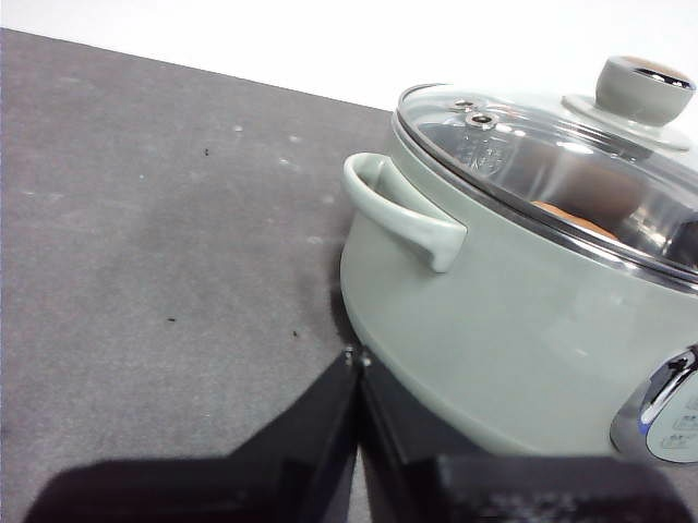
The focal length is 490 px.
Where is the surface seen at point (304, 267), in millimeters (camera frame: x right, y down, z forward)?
(-40, 4, 375)

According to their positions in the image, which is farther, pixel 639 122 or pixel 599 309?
pixel 639 122

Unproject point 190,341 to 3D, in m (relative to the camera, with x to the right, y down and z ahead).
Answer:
(-0.097, 0.046, 0.288)

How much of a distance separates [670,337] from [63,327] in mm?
297

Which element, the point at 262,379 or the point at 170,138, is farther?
the point at 170,138

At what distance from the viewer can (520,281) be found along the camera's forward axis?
0.208 meters

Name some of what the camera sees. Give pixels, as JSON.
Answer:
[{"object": "potato", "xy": [576, 219]}]

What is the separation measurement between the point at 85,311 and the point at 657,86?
327mm

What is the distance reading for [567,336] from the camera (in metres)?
0.210

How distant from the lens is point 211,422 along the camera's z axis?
249mm

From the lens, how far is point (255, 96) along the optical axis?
0.671 metres

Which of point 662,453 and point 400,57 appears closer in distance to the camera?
point 662,453

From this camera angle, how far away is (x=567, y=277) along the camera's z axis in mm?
199

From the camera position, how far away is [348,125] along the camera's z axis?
669 mm

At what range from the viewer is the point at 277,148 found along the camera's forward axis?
54.6 cm

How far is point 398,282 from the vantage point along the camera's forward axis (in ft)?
0.843

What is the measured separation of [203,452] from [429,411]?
6.89 inches

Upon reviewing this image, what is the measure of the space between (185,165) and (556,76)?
2.098 feet
